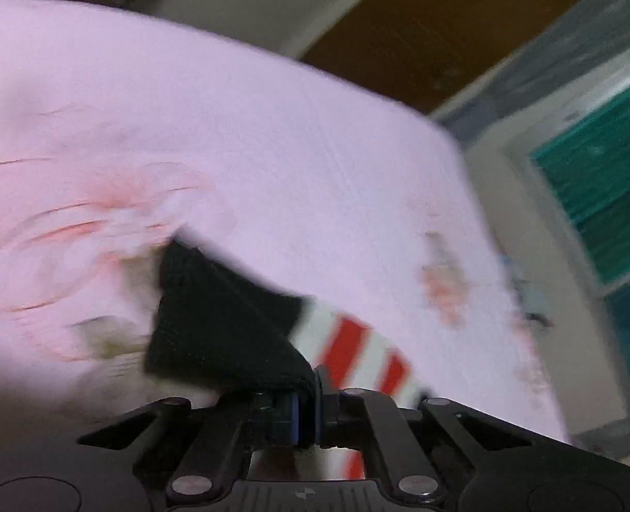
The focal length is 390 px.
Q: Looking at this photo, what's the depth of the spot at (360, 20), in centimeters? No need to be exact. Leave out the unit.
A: 189
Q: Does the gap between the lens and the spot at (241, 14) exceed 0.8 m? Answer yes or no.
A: Yes.
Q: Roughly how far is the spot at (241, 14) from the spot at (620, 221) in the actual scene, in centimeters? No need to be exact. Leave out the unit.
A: 215
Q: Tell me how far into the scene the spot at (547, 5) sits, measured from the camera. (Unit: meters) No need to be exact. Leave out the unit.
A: 1.36
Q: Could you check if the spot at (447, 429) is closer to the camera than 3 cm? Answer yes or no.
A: No.
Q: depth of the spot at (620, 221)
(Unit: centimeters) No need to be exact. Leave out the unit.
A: 144
